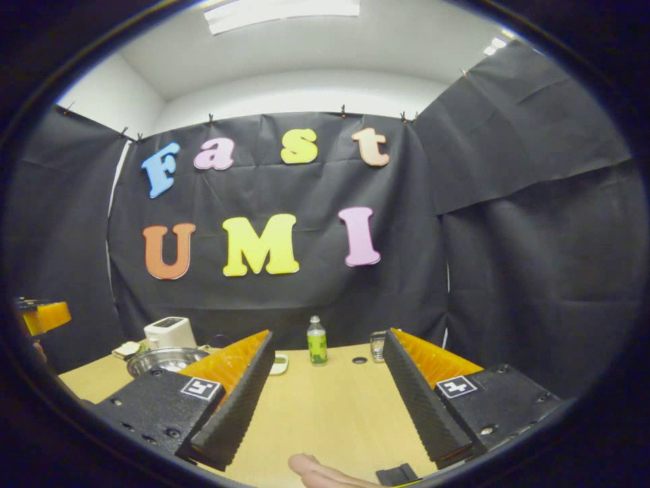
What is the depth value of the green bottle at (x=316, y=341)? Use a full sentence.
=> The distance between the lens and the green bottle at (x=316, y=341) is 63.3 centimeters.
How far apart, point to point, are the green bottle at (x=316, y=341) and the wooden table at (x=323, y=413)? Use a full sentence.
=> Taking depth into account, the green bottle at (x=316, y=341) and the wooden table at (x=323, y=413) are 28.8 centimeters apart.
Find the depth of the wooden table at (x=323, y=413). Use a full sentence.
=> The distance from the camera to the wooden table at (x=323, y=413) is 36.4 centimeters.
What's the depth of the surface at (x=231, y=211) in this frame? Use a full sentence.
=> The depth of the surface at (x=231, y=211) is 98.7 centimeters.
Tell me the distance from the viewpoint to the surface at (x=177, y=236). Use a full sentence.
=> Measured from the camera, the surface at (x=177, y=236) is 88.2 centimeters away.
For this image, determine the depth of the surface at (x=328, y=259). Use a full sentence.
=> The range from the camera to the surface at (x=328, y=259) is 98.7 centimeters.
